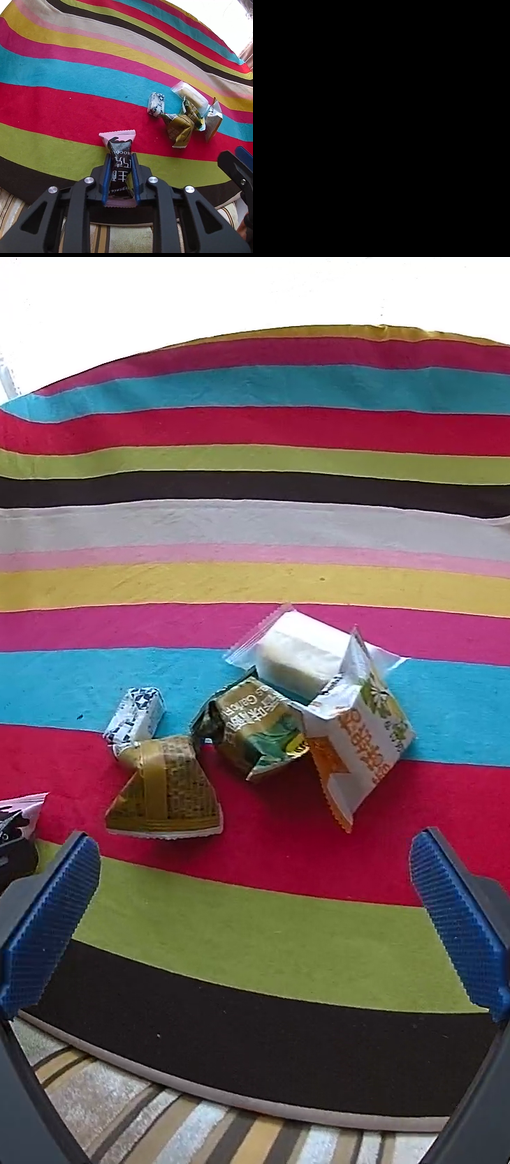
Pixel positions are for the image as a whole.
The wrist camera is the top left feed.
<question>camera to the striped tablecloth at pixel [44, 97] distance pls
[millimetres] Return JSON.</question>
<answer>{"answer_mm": 135}</answer>
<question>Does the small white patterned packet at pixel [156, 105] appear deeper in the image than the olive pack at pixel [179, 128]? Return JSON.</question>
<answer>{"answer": true}</answer>
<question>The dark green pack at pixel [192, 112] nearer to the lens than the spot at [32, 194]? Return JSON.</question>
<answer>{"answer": false}</answer>
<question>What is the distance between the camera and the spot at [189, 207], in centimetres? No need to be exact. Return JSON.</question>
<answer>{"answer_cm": 5}</answer>
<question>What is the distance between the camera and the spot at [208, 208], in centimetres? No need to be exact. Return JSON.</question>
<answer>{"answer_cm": 5}</answer>
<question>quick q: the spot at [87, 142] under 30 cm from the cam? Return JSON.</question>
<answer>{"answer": true}</answer>
